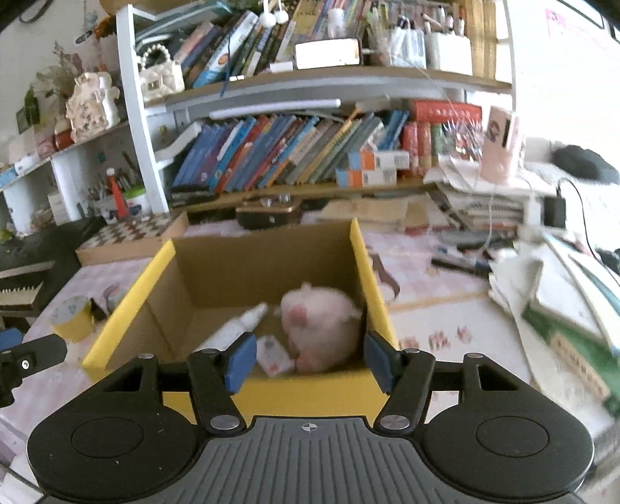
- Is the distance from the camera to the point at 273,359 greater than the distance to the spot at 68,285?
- No
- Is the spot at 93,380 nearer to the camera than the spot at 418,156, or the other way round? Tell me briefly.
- The spot at 93,380, I think.
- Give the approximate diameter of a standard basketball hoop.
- About 46 cm (18 inches).
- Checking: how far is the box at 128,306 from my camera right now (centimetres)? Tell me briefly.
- 24.3 cm from the camera.
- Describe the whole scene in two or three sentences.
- An open yellow-edged cardboard box sits on a cluttered table, with a pink plush toy, a white bottle and a small white item inside it. Behind it are shelves packed with books and various odds and ends, and stacks of papers and books lie to the right. A black gripper with blue-tipped fingers is in the foreground.
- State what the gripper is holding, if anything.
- Nothing; it looks empty.
